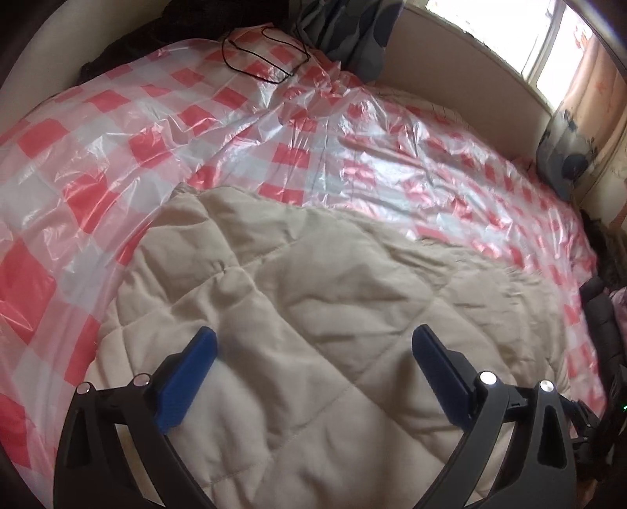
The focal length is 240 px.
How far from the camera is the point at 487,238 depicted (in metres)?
0.36

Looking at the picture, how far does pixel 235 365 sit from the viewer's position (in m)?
0.11

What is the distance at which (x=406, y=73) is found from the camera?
0.63 m

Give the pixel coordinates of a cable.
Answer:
(268, 62)

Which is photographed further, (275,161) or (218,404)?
(275,161)

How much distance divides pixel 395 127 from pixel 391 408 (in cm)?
56.9

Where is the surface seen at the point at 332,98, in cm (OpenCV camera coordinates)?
(4.0, -34.3, 42.3)

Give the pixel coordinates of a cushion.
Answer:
[352,300]

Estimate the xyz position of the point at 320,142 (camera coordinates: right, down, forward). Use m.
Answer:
(0.012, -0.206, 0.382)

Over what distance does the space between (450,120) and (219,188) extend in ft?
2.65

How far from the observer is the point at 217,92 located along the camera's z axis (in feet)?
1.13

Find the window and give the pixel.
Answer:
(509, 23)

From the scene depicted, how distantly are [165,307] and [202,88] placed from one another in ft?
1.36

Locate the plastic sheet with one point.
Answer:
[117,129]

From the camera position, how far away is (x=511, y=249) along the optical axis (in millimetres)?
365

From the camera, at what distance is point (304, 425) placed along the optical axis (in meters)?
0.09

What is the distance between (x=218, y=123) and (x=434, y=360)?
15.93 inches

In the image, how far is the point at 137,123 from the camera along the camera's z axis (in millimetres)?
194

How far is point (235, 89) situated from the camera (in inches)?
14.35

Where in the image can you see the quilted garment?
(313, 313)

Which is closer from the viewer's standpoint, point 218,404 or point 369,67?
point 218,404

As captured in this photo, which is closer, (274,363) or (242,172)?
(274,363)
